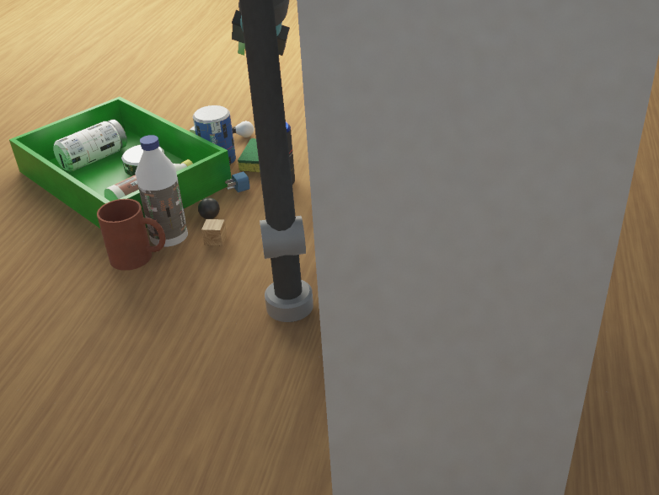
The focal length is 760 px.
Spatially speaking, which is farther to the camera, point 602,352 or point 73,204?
point 73,204

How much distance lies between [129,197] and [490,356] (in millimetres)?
816

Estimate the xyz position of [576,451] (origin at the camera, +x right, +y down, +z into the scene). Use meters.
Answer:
(0.306, 0.252, 0.942)

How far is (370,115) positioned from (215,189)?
0.94 meters

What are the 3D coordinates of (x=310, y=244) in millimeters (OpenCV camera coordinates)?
(-33, -4, 1322)

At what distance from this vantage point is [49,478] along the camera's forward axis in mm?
947

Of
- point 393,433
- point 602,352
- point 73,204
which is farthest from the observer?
point 73,204

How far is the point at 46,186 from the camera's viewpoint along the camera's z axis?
150.3 centimetres

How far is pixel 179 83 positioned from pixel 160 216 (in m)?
0.71

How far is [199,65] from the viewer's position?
6.558ft

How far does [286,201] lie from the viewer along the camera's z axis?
3.505ft

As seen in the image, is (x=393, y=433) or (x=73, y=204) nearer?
(x=393, y=433)

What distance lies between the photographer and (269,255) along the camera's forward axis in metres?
1.09

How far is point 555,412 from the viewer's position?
77.4cm

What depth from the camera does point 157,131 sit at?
1.61m

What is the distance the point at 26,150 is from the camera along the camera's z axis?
4.907 feet

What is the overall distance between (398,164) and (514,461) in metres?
0.40
